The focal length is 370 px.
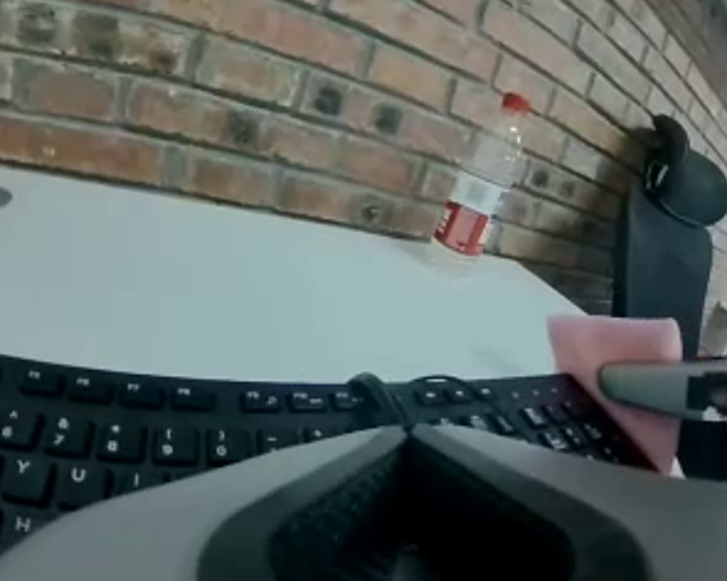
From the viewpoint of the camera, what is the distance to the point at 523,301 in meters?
0.44

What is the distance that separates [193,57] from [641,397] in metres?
0.48

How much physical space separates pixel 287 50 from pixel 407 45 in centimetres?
14.5

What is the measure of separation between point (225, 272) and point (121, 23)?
0.921 feet

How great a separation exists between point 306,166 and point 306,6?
182mm

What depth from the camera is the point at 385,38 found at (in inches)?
14.71

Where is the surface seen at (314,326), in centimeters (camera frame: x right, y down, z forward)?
(-3.6, 2.6, 27.0)

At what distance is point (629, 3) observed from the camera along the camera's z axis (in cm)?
42.7

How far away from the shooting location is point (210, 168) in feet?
1.29

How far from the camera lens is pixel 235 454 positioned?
132 mm

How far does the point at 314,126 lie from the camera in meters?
0.41

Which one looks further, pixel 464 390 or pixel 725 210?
pixel 725 210

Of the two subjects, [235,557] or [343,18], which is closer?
[235,557]

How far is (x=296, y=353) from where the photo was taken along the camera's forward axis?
0.24 m

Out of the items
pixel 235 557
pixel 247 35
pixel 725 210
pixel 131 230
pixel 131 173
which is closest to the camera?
pixel 235 557

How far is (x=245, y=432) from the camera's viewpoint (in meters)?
0.14

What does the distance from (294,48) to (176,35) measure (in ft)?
0.41

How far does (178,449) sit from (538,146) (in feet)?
1.94

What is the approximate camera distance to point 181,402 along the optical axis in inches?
5.56

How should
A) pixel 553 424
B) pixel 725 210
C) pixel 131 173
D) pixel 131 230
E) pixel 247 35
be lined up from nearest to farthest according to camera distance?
pixel 553 424, pixel 131 230, pixel 247 35, pixel 131 173, pixel 725 210

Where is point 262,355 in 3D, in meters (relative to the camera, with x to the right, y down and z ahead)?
(-0.062, 0.040, 0.226)

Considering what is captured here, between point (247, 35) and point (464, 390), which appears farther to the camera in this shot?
point (247, 35)

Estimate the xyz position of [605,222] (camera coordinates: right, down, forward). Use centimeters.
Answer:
(49.4, -13.2, 66.4)
